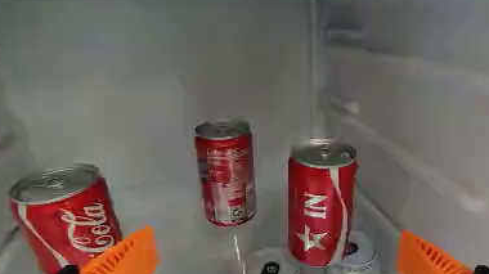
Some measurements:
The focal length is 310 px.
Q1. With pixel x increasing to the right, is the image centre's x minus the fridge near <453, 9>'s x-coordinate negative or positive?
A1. Negative

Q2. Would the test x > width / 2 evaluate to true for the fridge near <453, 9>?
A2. Yes

